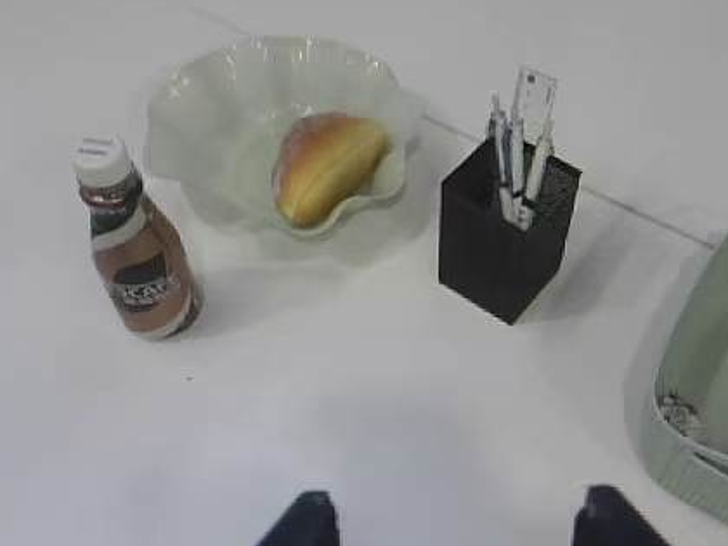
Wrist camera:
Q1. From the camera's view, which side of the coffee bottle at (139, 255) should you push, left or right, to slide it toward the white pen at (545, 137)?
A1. left

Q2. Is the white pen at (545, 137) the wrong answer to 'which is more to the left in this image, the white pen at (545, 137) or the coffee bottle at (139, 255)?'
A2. yes

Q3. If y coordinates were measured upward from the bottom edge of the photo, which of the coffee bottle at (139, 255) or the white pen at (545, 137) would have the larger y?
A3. the white pen

